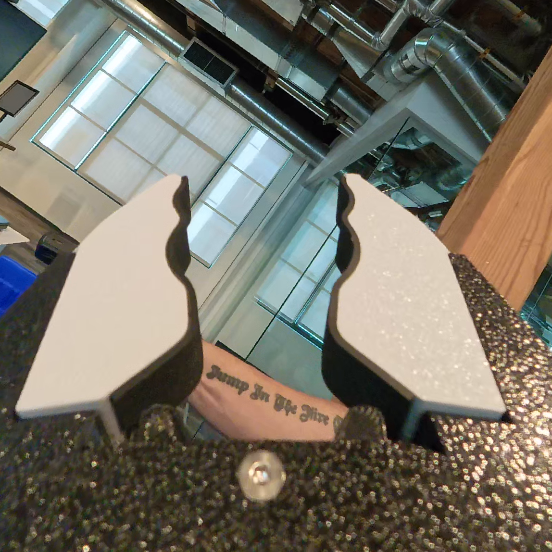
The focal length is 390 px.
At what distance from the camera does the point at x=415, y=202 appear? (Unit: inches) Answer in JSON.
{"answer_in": 162.9}
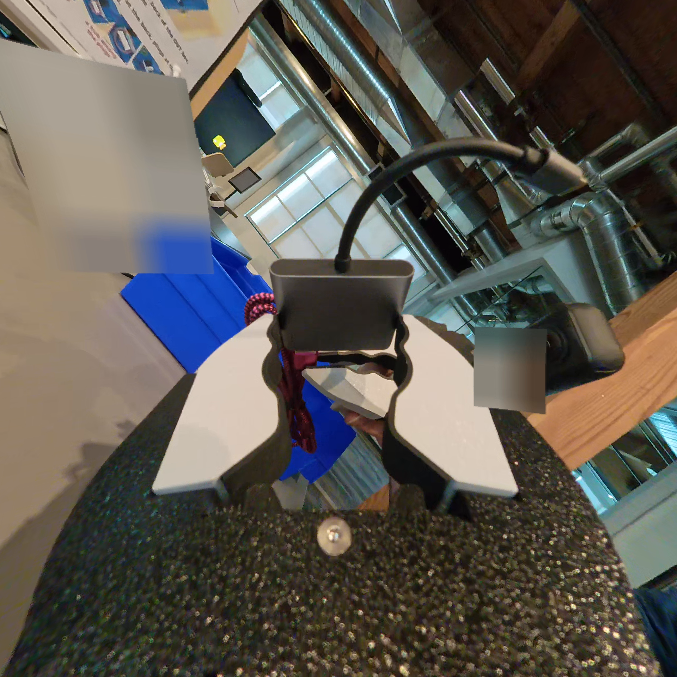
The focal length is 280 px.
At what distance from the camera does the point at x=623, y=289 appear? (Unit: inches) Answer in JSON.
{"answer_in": 72.1}
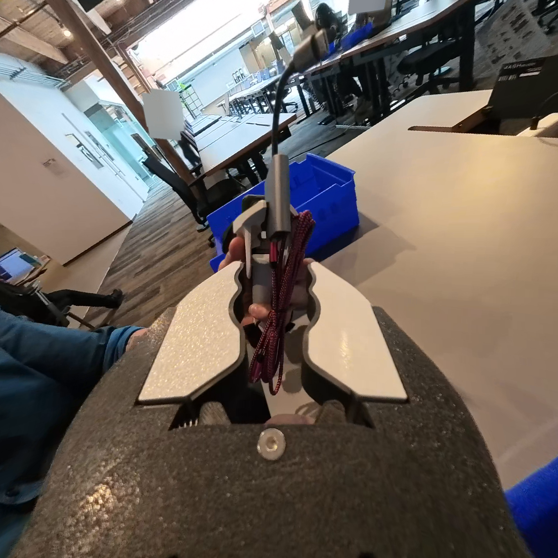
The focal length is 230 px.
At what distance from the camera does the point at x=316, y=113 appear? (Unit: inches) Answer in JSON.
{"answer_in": 179.9}
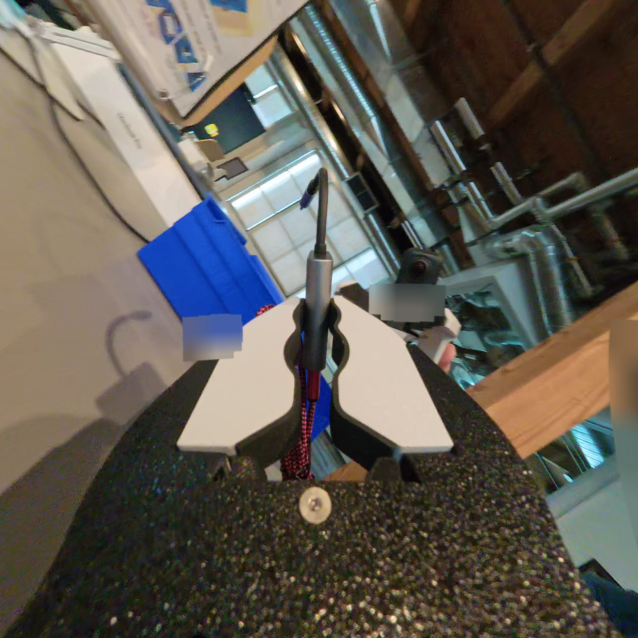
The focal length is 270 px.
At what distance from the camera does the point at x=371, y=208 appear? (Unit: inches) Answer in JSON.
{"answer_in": 179.0}
